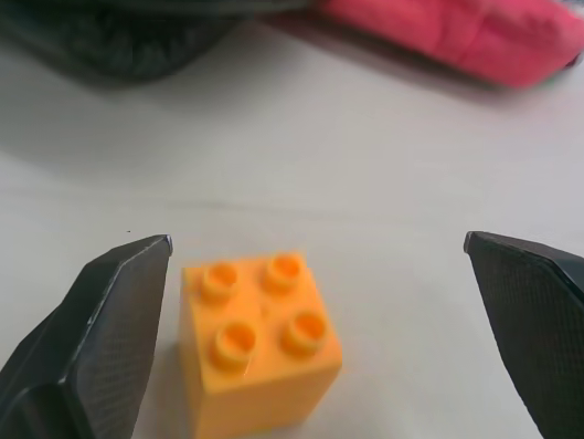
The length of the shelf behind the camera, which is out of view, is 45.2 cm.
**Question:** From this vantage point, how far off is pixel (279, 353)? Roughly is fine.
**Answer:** 100 mm

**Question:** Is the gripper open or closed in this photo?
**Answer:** Open

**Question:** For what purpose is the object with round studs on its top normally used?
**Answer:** Building things in play

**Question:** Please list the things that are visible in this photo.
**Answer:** Orange toy brick, two dark gripper fingers, blurry red item, blurry dark item, pale surface

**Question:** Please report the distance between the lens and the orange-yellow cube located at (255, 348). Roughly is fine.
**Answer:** 97 mm

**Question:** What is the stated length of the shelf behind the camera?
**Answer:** 45.2 cm

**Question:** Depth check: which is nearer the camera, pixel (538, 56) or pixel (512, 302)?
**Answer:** pixel (512, 302)

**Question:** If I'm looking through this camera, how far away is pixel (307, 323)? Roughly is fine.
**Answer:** 107 mm

